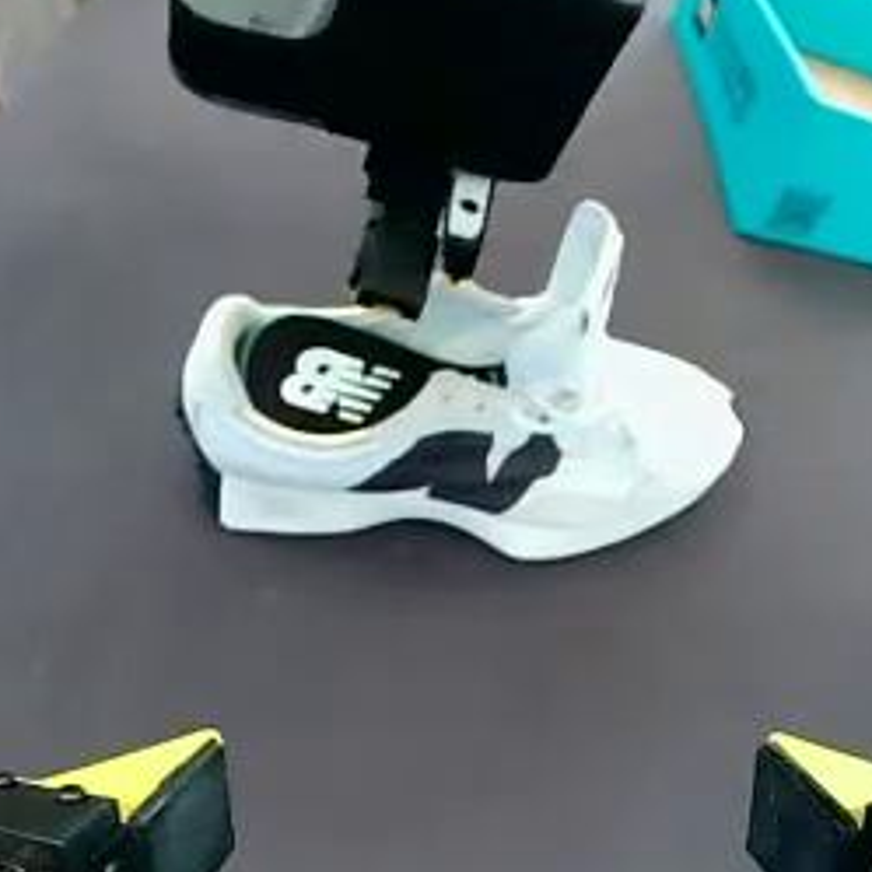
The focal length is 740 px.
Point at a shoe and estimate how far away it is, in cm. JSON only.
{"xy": [502, 421], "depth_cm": 32.5}
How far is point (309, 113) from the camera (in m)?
0.165
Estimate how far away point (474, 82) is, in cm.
15.2
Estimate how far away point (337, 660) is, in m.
0.351
